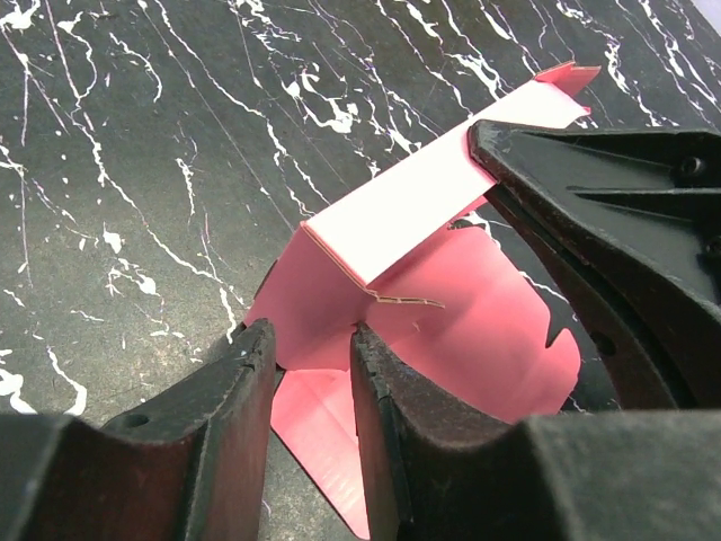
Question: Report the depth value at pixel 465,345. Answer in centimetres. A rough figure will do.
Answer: Roughly 24 cm.

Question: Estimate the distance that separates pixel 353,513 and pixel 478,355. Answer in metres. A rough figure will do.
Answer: approx 0.09 m

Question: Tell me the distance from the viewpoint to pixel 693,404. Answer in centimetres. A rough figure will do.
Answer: 15 cm.

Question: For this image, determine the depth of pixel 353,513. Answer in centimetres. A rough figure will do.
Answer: Maybe 18 cm.

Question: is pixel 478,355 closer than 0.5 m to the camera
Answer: yes

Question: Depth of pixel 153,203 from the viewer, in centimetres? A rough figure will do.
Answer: Looks like 19 cm.

